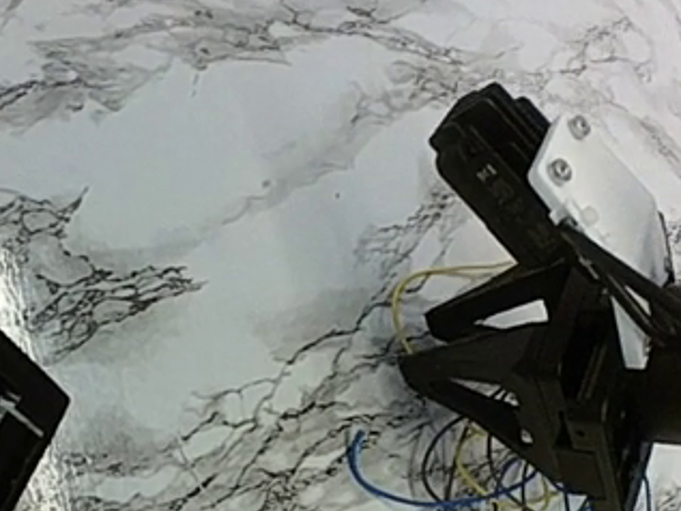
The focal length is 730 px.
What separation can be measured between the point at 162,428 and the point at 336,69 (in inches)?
7.46

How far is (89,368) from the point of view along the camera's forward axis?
24.6cm

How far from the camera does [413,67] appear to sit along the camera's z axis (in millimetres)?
370

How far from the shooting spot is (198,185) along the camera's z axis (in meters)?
0.29

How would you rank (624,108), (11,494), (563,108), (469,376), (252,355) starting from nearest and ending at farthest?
1. (11,494)
2. (469,376)
3. (252,355)
4. (563,108)
5. (624,108)

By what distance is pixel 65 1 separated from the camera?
28.9 cm

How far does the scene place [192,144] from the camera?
29.5 centimetres

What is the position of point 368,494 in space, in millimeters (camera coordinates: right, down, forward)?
(12, 96, 281)

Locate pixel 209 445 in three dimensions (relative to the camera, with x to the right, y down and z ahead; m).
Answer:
(-0.048, 0.070, 0.257)

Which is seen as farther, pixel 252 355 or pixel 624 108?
pixel 624 108

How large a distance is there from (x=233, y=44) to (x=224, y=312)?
127 mm

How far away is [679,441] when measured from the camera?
21.9 centimetres

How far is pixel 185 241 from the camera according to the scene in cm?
27.9

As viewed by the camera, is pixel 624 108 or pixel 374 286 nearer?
pixel 374 286

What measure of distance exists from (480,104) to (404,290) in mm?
131

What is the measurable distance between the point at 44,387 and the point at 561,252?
0.16 m

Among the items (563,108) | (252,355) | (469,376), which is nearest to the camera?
(469,376)

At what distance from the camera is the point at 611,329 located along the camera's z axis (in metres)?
0.22

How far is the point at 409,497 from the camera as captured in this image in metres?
0.29

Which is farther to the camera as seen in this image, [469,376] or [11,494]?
[469,376]

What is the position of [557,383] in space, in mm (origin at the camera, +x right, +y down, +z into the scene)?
(69, 39, 219)

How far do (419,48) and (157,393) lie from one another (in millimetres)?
230

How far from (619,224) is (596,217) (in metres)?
0.01
